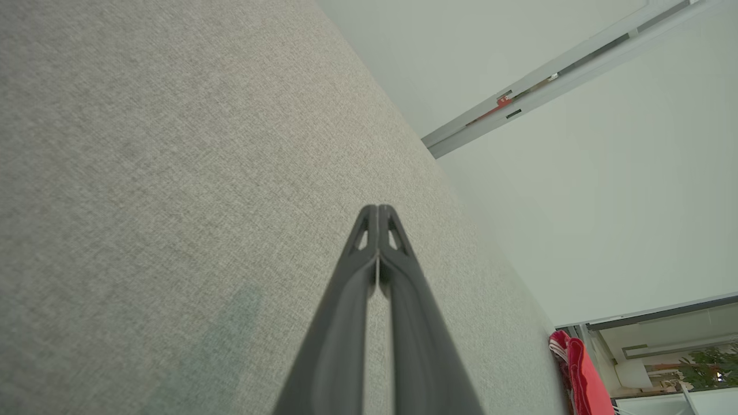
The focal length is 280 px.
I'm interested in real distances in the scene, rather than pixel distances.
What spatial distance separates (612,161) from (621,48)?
0.915 feet

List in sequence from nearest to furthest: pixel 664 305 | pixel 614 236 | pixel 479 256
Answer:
pixel 479 256 < pixel 614 236 < pixel 664 305

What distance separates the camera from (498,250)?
48.3cm

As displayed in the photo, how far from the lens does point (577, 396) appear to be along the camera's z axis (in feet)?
1.388

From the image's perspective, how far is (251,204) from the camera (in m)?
0.162

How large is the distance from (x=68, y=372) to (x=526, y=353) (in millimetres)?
467

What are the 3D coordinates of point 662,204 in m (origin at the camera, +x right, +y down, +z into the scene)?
(0.799, 0.017, 0.726)

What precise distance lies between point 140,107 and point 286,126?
0.087 meters

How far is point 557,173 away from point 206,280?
84.0 cm

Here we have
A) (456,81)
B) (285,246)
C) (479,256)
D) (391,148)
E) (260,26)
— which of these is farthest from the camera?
(456,81)

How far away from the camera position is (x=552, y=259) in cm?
92.6

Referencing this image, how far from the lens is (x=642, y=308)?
0.977 metres

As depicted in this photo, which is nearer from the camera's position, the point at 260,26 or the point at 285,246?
the point at 285,246

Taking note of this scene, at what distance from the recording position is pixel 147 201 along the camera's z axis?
0.408 ft

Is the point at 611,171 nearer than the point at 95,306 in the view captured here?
No

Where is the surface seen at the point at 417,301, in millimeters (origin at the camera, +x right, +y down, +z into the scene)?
(12, 25, 67)

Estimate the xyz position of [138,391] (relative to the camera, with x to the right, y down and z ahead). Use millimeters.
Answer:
(-88, 74, 101)

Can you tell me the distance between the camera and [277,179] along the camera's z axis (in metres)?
0.181

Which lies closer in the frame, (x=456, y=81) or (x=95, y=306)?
(x=95, y=306)

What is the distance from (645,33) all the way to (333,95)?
0.644 meters

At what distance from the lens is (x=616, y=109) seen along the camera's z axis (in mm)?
607

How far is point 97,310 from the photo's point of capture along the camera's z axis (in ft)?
0.329

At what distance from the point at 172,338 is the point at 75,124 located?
10.1cm
